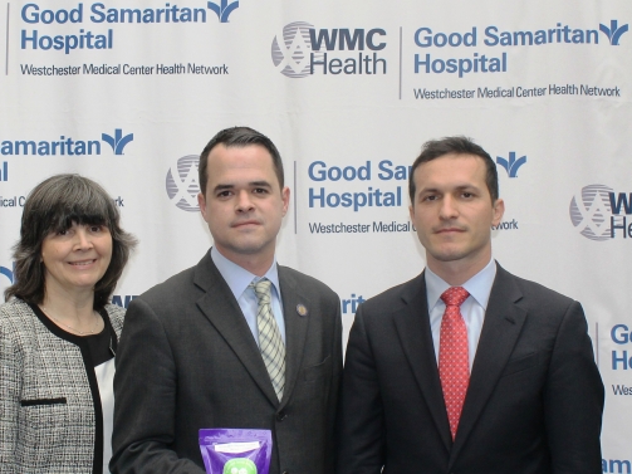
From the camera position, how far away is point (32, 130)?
3.89 metres

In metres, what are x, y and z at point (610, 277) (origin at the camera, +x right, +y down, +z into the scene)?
(1.62, 0.22, 4.12)

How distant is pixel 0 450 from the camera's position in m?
2.35

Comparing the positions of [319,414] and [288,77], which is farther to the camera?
[288,77]

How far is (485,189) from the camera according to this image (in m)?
2.35

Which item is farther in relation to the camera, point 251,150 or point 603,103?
point 603,103

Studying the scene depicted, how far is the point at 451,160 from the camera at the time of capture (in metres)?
2.34

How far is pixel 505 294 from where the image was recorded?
7.58 ft

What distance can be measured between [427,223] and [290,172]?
1.79 m

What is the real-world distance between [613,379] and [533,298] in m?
2.15

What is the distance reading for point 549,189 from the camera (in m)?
4.10

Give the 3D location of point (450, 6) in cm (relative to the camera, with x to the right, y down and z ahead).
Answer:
(74, -127, 406)

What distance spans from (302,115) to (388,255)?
914 mm

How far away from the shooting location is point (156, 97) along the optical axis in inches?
155

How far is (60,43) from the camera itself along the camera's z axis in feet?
12.8

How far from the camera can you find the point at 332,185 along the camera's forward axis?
402 centimetres

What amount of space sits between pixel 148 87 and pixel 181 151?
394 mm

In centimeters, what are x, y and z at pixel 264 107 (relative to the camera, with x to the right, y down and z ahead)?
(-28, -71, 399)

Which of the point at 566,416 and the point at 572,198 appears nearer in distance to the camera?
the point at 566,416

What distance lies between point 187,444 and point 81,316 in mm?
753

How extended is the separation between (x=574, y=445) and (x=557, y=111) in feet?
7.89
